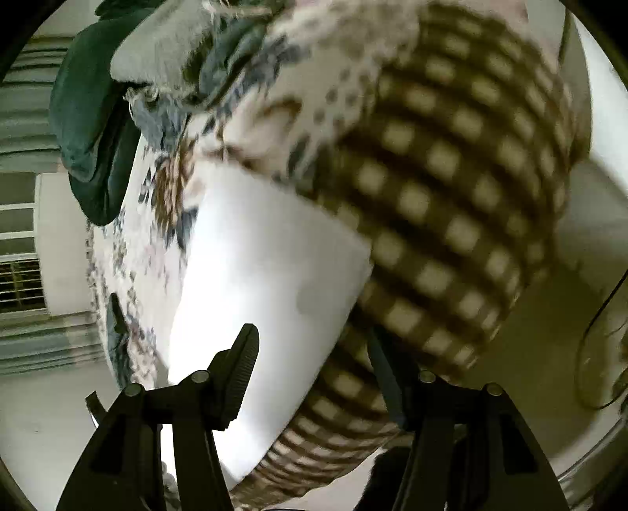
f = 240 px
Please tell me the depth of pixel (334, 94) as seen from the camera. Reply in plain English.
Relative to the camera, pixel (334, 94) sits at a depth of 16.6 cm.
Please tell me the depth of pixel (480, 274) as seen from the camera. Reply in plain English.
Relative to the camera, pixel (480, 274) sits at a depth of 12.6 cm.
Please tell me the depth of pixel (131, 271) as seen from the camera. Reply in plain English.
Relative to the camera, pixel (131, 271) sits at a depth of 48.9 cm.
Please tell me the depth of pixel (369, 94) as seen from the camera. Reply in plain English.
Relative to the camera, pixel (369, 94) sits at a depth of 14.8 cm.
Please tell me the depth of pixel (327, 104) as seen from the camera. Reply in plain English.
Relative to the camera, pixel (327, 104) sits at a depth of 17.0 cm.
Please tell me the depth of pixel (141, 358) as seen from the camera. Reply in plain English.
Relative to the camera, pixel (141, 358) sits at a depth of 50.5 cm.
